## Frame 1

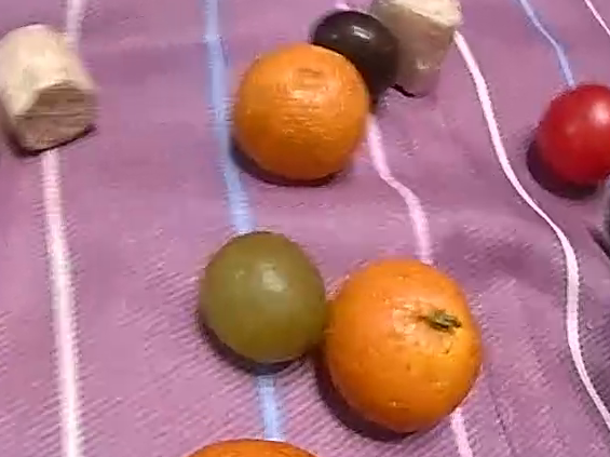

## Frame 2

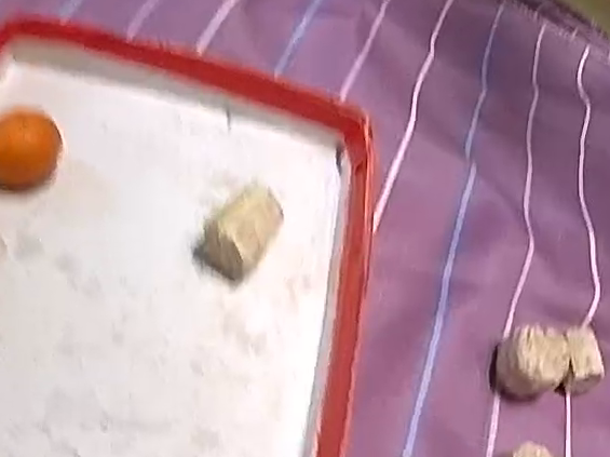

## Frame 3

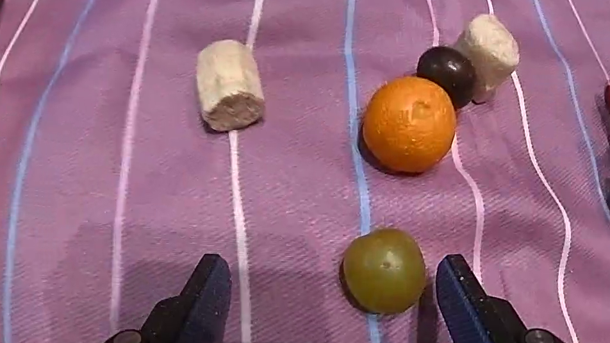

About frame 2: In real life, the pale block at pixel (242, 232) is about 4 centimeters long.
